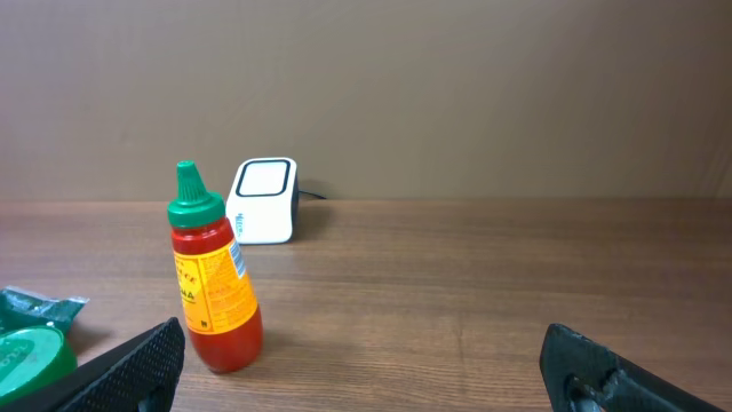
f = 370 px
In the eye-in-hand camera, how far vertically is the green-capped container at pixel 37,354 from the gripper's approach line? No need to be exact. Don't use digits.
Down: twelve centimetres.

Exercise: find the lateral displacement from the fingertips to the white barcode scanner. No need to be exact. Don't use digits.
Left: fourteen centimetres.

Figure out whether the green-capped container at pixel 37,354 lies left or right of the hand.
Left.

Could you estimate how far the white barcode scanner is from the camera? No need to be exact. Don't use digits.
Fifty-one centimetres.

